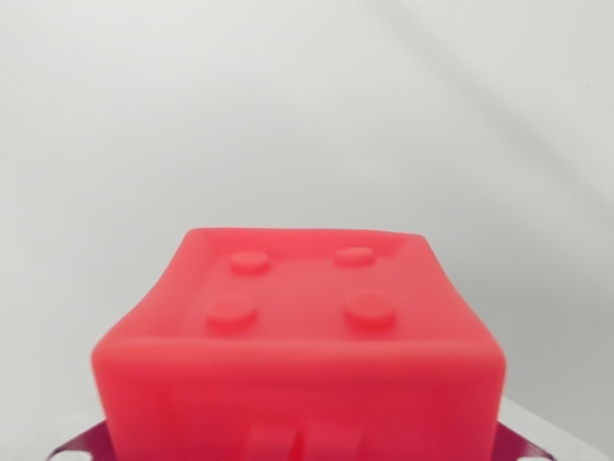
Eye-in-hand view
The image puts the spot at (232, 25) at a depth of 23.6 centimeters.
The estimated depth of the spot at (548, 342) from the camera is 28.4 centimeters.
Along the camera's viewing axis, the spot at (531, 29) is 23.7 centimeters out.
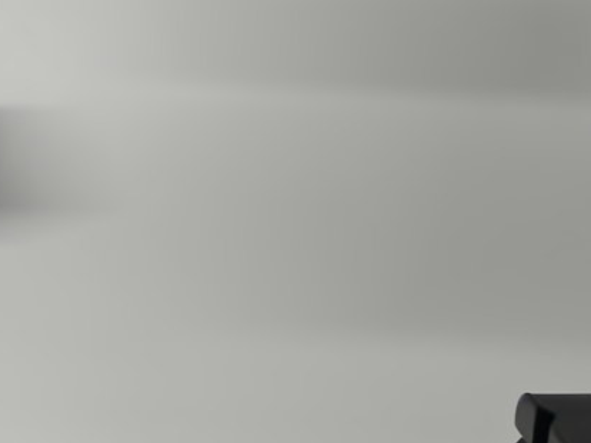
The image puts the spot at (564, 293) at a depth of 39.4 centimeters.
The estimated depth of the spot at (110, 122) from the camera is 34.4 centimeters.
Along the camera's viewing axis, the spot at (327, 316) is 38.7 centimeters out.
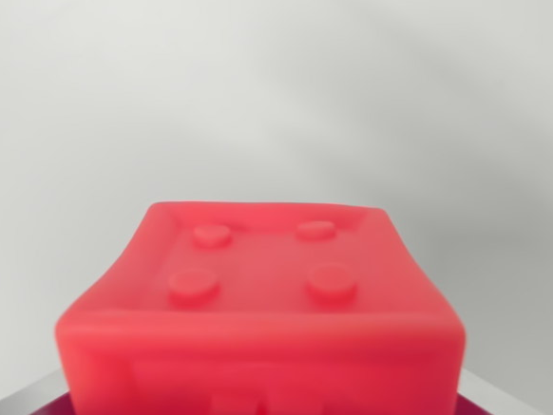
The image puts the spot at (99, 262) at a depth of 29.6 centimeters.
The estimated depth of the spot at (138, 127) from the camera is 27.3 centimeters.
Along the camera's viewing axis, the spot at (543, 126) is 27.3 centimeters out.
